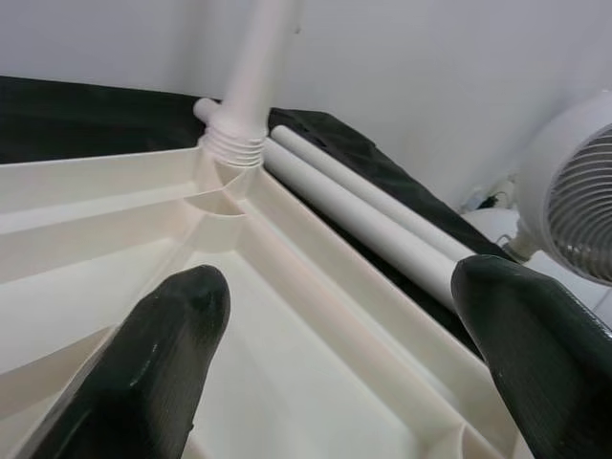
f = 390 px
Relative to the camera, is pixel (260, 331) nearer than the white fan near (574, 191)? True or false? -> true
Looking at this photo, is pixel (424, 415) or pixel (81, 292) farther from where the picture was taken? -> pixel (424, 415)
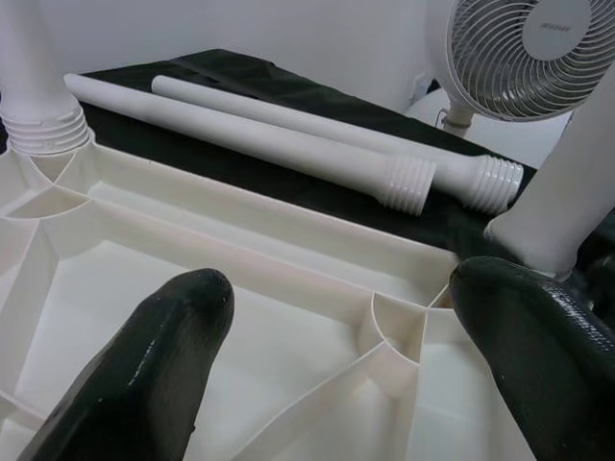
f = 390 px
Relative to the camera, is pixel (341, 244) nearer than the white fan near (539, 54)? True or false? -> true
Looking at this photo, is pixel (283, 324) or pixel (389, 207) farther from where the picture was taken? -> pixel (389, 207)
